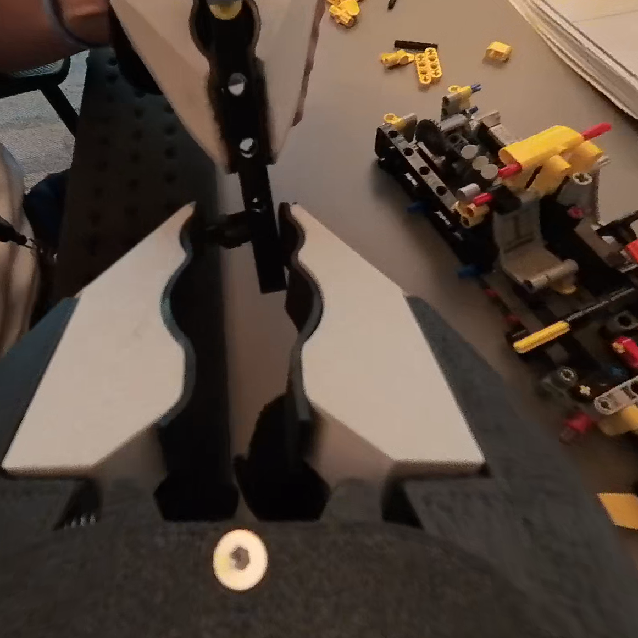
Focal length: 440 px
How much farther than point 460,391 is point 249,517 from the camera, in inches? Round it. Answer: 5 inches
Find the distance between point 111,288 and point 450,397. Use inches. Round it. Answer: 3 inches
In this picture, how far from the camera is point 261,145, in inches? Round it. Answer: 4 inches
Measure how much further back point 27,56 is relative to point 111,288. Use inches. Round it. Answer: 8 inches
For this image, determine the depth of point 212,461. Use inches. Round it. Answer: 8 inches
